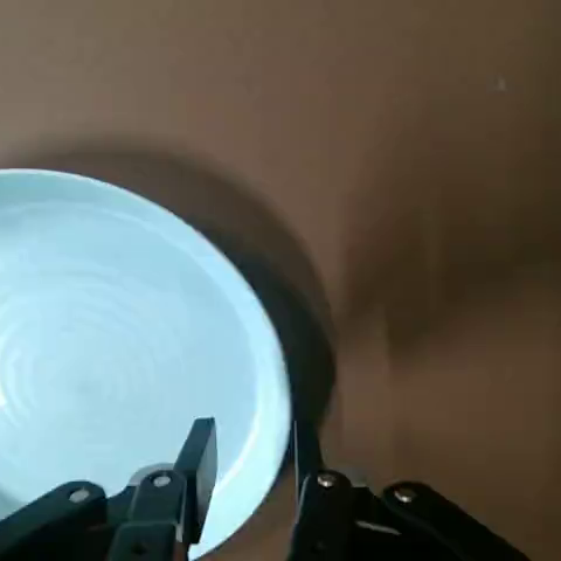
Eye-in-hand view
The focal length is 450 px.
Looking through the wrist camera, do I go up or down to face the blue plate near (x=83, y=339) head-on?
Up

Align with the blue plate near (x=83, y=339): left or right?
Left

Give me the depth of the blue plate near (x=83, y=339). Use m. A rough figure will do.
~0.19 m

